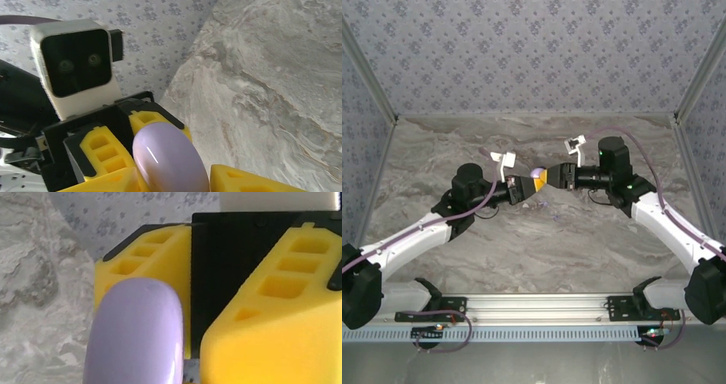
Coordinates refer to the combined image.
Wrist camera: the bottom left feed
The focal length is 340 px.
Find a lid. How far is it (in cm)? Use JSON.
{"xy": [135, 317], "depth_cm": 6.7}
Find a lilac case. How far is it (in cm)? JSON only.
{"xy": [133, 369], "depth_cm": 6.2}
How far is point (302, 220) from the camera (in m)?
0.12
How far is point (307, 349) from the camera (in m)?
0.08
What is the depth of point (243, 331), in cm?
7.7
